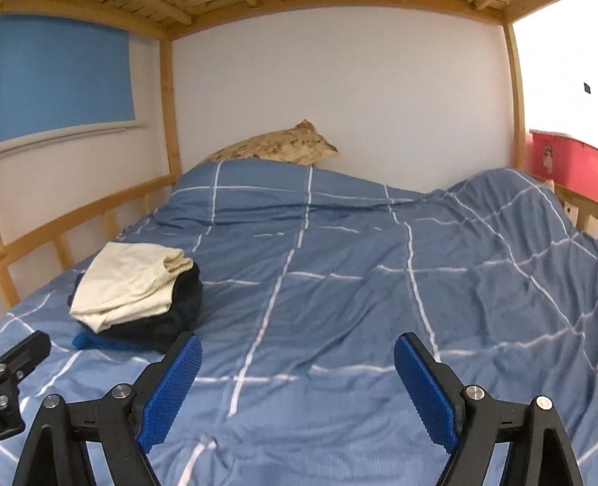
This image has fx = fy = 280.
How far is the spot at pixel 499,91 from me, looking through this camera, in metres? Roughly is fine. From the lens, the spot at pixel 499,91 is about 1.00 metres away.
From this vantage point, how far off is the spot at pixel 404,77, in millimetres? The range from the camera to the spot at pixel 404,77 is 1105 millimetres.
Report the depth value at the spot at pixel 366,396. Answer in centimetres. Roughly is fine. The camera is separated from the spot at pixel 366,396 by 32 centimetres.
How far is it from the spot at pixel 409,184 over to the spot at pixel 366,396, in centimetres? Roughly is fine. As the crow flies, the spot at pixel 409,184 to the spot at pixel 366,396 is 115 centimetres.
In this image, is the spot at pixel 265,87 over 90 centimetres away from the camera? Yep.
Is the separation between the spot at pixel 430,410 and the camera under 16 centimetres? Yep.
